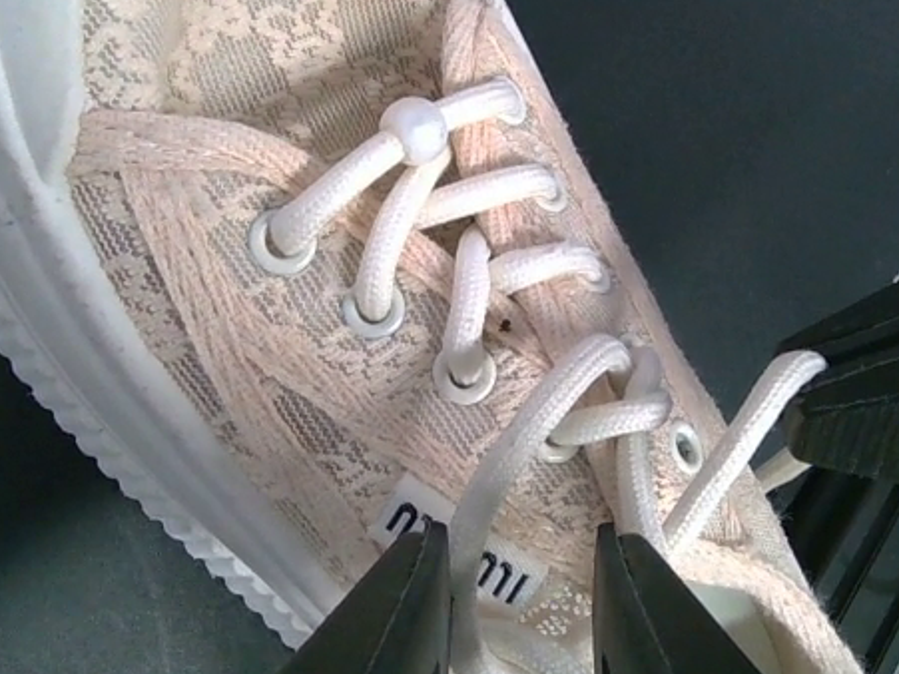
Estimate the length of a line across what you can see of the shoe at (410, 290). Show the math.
Actual size ≈ 9.3 cm
Opposite edges: (141, 501), (579, 158)
Apparent size = sqrt((579 - 141)^2 + (501 - 158)^2) = 556 px
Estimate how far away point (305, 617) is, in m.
0.122
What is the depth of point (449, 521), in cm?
10.0
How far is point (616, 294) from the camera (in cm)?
13.0
